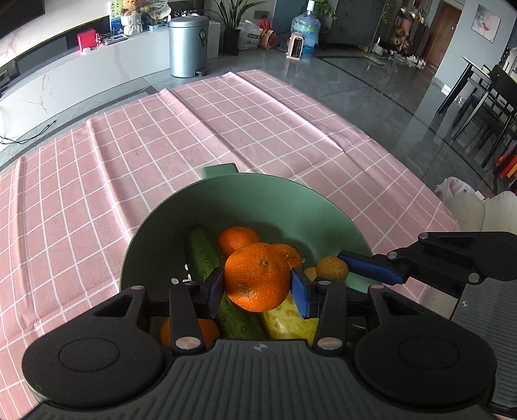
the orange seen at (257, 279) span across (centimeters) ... 3.9
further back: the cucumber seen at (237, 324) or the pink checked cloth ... pink checked cloth
